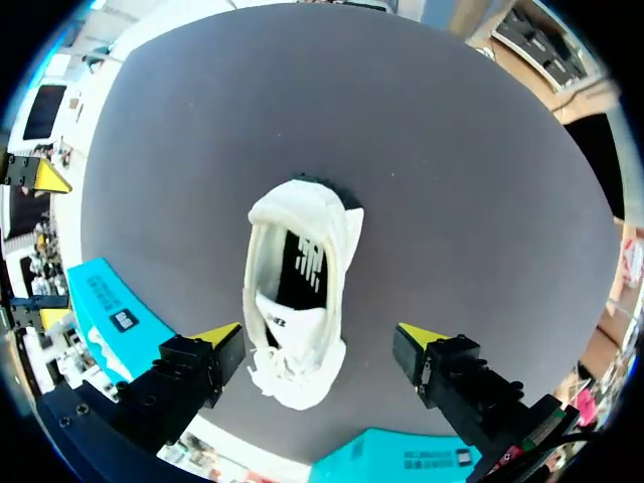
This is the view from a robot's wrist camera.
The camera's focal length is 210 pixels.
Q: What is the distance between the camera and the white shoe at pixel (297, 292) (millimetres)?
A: It's about 210 millimetres away.
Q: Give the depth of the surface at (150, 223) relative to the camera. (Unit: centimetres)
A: About 28.6 centimetres.
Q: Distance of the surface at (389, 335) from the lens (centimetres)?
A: The surface at (389, 335) sits about 24.3 centimetres away.
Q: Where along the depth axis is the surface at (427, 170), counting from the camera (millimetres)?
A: Looks like 201 millimetres.
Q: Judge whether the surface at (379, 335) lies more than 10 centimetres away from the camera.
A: yes
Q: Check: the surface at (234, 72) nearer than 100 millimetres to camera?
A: no
